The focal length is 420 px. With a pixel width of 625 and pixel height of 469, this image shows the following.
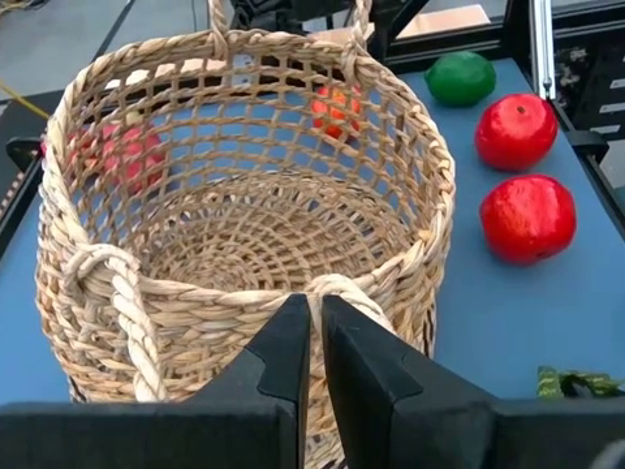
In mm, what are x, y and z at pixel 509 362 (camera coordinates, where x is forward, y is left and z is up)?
(371, -168, -110)

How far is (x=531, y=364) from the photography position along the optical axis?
1.207ft

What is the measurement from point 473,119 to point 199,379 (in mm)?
500

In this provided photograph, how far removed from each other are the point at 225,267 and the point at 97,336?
22.5 cm

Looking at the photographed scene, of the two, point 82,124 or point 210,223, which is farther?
point 210,223

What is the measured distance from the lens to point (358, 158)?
40.9 centimetres

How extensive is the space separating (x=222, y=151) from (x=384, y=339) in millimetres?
421

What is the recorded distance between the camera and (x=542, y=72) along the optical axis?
58.4 cm

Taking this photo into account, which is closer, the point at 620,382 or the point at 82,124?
the point at 82,124

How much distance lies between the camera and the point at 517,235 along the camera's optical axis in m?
0.391

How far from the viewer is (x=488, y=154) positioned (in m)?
0.488

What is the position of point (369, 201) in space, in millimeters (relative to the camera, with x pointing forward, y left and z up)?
(435, -56, 34)

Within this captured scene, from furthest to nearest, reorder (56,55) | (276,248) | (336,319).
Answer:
(56,55)
(276,248)
(336,319)

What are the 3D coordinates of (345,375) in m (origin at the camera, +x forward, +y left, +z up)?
(0.084, -0.006, -0.028)

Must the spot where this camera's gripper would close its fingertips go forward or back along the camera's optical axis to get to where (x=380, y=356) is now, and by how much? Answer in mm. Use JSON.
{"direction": "back", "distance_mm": 39}

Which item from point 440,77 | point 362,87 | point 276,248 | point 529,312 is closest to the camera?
point 362,87

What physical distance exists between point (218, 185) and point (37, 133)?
8.186 ft

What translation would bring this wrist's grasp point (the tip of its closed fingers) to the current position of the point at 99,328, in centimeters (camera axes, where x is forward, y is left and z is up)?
(10.7, 11.6, -3.1)

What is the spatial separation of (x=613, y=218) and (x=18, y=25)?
4702 mm

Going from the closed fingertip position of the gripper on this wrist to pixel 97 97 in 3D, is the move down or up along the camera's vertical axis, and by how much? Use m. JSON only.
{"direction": "up", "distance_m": 0.125}

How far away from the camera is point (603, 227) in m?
0.443

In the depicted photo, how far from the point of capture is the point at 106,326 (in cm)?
21.6

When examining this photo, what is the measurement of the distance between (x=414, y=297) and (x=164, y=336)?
13.1cm

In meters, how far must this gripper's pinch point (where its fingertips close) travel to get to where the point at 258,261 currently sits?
0.343

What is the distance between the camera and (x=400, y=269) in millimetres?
213

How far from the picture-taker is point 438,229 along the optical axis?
22.5 cm

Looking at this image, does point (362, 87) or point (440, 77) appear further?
point (440, 77)
